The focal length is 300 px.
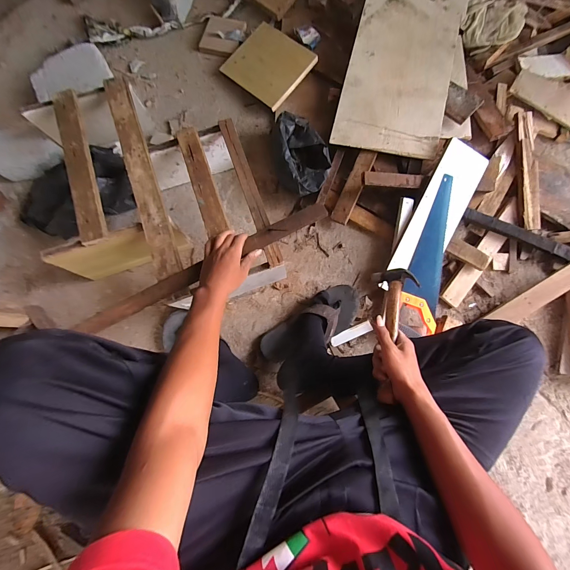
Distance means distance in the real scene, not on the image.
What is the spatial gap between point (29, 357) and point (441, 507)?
52.1 centimetres

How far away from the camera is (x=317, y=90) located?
0.81m

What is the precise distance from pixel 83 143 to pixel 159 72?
1.327 feet

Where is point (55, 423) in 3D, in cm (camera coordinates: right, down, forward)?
(-22.5, 13.6, 32.3)

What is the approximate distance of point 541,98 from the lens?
750 millimetres

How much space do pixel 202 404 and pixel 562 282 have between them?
0.87 meters

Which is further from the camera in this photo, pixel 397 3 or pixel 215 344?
pixel 397 3

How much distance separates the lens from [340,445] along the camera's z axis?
42.8 centimetres

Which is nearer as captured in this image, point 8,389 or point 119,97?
point 8,389

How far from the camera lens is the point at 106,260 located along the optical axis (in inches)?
27.58

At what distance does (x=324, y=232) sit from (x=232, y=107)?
1.530 ft

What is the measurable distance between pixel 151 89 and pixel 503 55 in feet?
3.46

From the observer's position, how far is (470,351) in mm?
515

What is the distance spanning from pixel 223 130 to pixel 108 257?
1.259ft

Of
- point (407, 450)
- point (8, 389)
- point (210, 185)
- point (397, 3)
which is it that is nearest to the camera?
point (8, 389)

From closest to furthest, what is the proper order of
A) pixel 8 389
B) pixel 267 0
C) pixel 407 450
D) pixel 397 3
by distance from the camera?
pixel 8 389
pixel 407 450
pixel 397 3
pixel 267 0

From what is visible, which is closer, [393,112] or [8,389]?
[8,389]

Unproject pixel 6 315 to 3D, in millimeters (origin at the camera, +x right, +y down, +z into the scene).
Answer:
(-605, 61, 706)

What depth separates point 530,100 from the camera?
29.58 inches

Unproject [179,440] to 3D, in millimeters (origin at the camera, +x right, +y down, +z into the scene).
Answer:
(-105, 156, 322)

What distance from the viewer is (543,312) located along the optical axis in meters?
0.75

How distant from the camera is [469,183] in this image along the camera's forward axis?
691 mm

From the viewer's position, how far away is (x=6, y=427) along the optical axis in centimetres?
30.6
